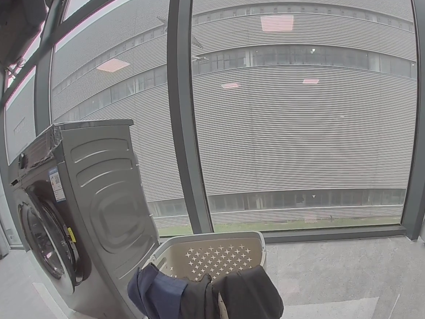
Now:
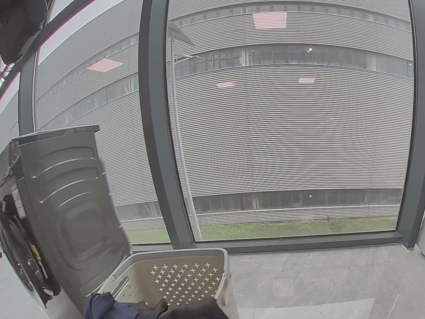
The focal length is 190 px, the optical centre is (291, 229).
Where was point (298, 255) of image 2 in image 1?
[312, 245]
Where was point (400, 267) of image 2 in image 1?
[405, 256]
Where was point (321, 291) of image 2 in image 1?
[335, 275]
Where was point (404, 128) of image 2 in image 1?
[405, 128]
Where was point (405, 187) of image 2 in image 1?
[409, 185]
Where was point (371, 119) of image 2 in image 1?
[378, 122]
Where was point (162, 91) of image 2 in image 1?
[188, 92]
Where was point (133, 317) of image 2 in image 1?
[183, 286]
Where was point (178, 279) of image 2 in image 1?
[212, 261]
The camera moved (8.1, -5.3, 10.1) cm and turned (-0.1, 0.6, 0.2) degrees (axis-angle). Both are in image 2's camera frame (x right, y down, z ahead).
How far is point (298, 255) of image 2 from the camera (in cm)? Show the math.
Same point in image 1: (312, 245)
Lens distortion: small
Without the rotation = (312, 245) rotated by (0.1, -0.6, -0.2) degrees = (310, 245)
Disparity in x = 310 - 298 = 12 px
Pixels from centre = 310 - 291 = 19 px
Depth = (focal length · move right - pixels from centre · move ahead) / disparity = (190 · 8.1 - 19 · 10.1) / 12 = (1539 - 191.9) / 12 = 1347.1 / 12 = 112.3 cm
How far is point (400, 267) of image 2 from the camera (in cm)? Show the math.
Same point in image 1: (405, 256)
Lens distortion: too large to triangulate
Depth ≈ 97.7 cm
